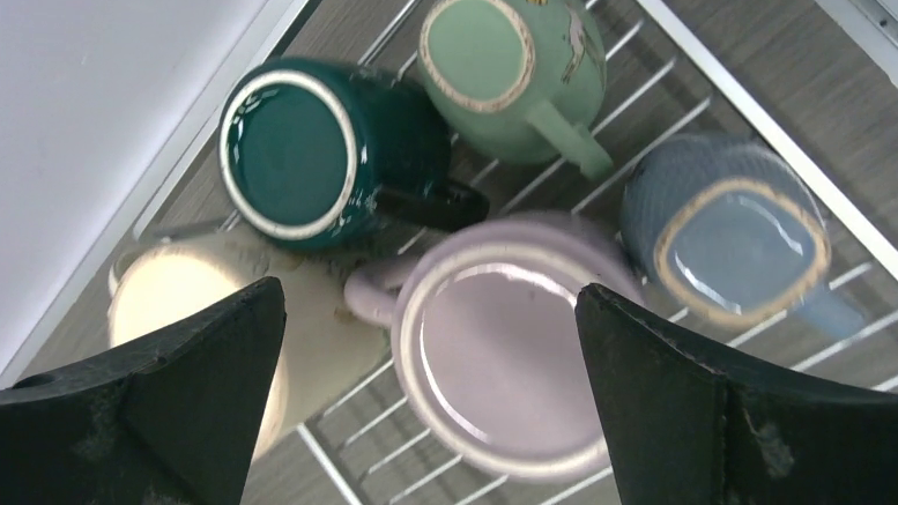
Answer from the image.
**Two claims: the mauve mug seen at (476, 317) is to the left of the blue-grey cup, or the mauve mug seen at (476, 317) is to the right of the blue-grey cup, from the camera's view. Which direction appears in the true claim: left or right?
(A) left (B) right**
A

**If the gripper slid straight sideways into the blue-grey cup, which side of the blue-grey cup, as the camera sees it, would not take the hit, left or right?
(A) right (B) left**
A

